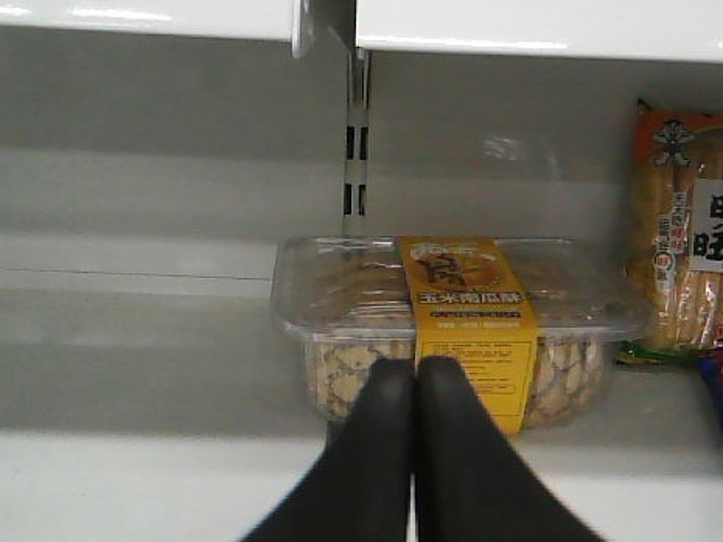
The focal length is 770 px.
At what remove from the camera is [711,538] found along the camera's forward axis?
0.417 meters

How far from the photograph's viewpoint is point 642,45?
0.739 feet

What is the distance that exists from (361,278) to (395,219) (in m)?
0.147

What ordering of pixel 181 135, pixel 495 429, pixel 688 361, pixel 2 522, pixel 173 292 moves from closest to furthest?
1. pixel 495 429
2. pixel 2 522
3. pixel 688 361
4. pixel 181 135
5. pixel 173 292

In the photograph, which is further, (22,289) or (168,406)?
(22,289)

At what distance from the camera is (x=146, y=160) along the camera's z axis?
2.102 feet

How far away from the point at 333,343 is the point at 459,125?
0.244m

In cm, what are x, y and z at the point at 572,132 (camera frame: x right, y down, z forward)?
(17.2, -11.2, 61.0)

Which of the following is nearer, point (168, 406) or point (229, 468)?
point (229, 468)

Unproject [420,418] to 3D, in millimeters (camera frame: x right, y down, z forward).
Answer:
(8, 18, 97)

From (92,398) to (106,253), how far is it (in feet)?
0.563

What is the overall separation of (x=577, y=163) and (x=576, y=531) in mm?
581

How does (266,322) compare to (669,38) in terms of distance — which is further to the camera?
(266,322)

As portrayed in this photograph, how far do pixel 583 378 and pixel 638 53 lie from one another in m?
0.292

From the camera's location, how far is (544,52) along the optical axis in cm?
22.6

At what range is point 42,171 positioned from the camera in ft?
2.126

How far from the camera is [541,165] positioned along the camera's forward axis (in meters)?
0.622

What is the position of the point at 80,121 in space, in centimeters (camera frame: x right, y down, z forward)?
(-22.4, -12.0, 63.1)

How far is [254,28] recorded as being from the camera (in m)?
0.249

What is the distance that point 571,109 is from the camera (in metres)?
0.603

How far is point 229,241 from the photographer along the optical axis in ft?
2.181

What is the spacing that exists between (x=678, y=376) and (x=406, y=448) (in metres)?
0.540

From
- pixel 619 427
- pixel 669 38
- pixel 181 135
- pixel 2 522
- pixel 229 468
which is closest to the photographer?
pixel 669 38
